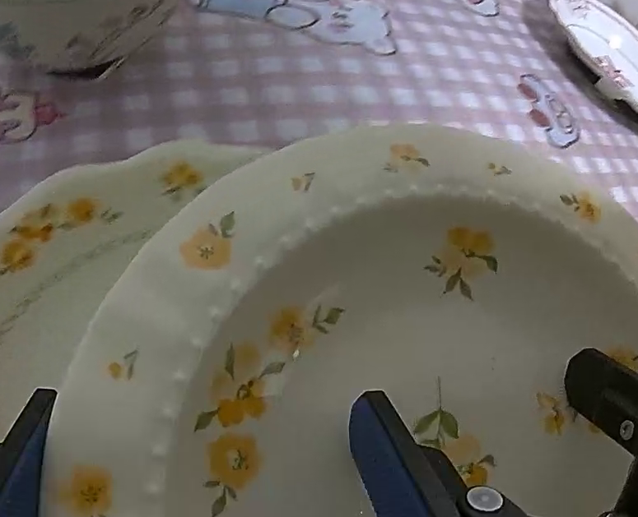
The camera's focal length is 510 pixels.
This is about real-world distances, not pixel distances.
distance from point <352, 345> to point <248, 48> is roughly 19.5 cm
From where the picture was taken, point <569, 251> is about 14.5 cm away.
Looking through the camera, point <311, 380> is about 12.8 cm away.
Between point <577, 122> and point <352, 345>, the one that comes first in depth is point <352, 345>.
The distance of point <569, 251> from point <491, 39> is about 25.9 cm.
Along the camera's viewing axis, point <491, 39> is 34.2 cm out.
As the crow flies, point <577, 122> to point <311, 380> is 29.8 cm.
